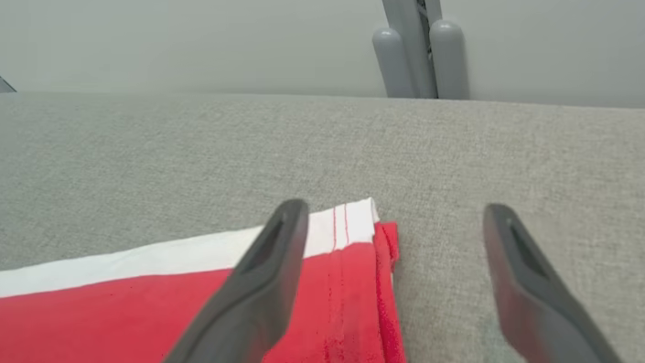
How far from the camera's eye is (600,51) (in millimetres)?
440

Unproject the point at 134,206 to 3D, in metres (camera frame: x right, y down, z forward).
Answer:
(-0.107, 0.015, 0.279)

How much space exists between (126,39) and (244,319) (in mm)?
810

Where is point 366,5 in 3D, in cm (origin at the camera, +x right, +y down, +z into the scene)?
(5.2, -20.6, 52.4)

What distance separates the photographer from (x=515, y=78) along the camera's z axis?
0.52 metres

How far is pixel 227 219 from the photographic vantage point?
24.4cm

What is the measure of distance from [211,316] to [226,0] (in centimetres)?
60.1

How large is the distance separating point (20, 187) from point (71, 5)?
22.00 inches

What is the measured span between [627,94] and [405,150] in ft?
1.26

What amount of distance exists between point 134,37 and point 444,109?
0.66 meters

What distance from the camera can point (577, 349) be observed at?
6.6 cm

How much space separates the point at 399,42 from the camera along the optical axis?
54.1 centimetres

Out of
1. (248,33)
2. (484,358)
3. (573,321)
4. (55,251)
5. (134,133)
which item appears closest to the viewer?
(573,321)

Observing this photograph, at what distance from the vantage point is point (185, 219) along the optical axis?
255mm

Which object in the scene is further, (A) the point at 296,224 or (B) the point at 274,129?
(B) the point at 274,129

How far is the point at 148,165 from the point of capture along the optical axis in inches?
12.10

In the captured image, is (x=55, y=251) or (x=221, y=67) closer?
(x=55, y=251)

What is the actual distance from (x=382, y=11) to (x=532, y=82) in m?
0.20

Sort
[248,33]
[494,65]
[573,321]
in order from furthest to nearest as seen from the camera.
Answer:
[248,33] > [494,65] > [573,321]

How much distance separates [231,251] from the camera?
206mm

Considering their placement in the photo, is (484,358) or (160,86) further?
(160,86)

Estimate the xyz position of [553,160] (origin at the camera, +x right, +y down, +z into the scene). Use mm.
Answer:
(112, -11, 203)

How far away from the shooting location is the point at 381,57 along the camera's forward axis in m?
0.56
